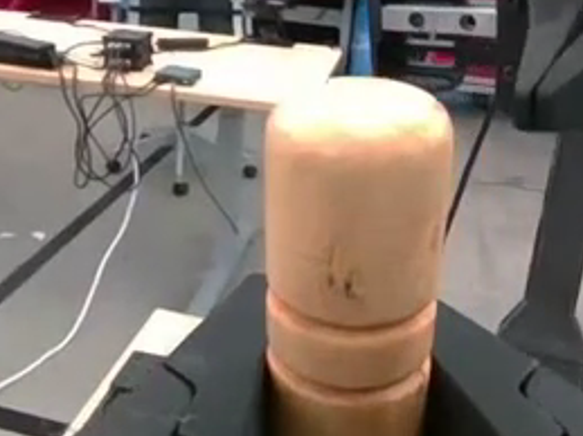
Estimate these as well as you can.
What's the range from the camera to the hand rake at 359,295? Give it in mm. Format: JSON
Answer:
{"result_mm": 62}
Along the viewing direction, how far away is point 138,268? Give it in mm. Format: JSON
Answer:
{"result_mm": 2645}
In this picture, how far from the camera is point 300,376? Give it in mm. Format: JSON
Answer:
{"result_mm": 69}
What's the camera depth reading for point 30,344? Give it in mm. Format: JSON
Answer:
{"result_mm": 2205}
